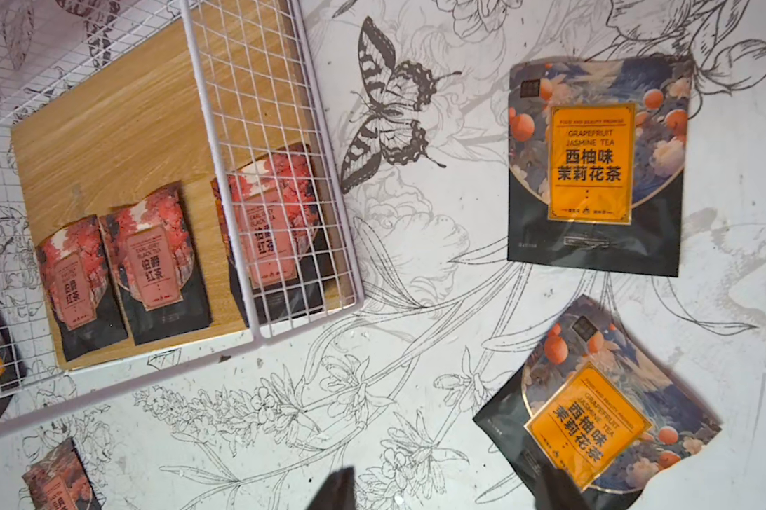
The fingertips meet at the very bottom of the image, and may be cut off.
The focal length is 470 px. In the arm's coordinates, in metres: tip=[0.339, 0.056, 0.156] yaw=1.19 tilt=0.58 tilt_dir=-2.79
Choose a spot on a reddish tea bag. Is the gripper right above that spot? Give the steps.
Reddish tea bag: at (71, 254)
Going straight down, the gripper lands at: (567, 330)
Error right in the picture ≈ -0.364 m
Error up in the picture ≈ 0.020 m
Picture right, in the arm's axes = (cos(yaw), sin(yaw)) = (cos(1.19), sin(1.19)) = (0.372, 0.928)
Picture up, in the arm's axes = (-sin(yaw), cos(yaw)) = (-0.928, 0.372)
Move = error right × picture right + error up × picture up = -0.364 × (0.372, 0.928) + 0.020 × (-0.928, 0.372) = (-0.154, -0.330) m
Goal = tip + move = (0.339, 0.056) + (-0.154, -0.330) = (0.185, -0.274) m
Length of the move = √((-0.154)² + (-0.330)²) = 0.364 m
Lined up (within 0.02 m)? 0.364 ≥ 0.02, so no
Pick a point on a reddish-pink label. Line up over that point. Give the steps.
Reddish-pink label: at (155, 281)
Going straight down, the gripper lands at: (567, 330)
Error right in the picture ≈ -0.272 m
Error up in the picture ≈ 0.007 m
Picture right, in the arm's axes = (cos(yaw), sin(yaw)) = (cos(1.19), sin(1.19)) = (0.372, 0.928)
Picture up, in the arm's axes = (-sin(yaw), cos(yaw)) = (-0.928, 0.372)
Move = error right × picture right + error up × picture up = -0.272 × (0.372, 0.928) + 0.007 × (-0.928, 0.372) = (-0.108, -0.250) m
Goal = tip + move = (0.339, 0.056) + (-0.108, -0.250) = (0.231, -0.194) m
Length of the move = √((-0.108)² + (-0.250)²) = 0.272 m
Already lined up (within 0.02 m)? 0.272 ≥ 0.02, so no
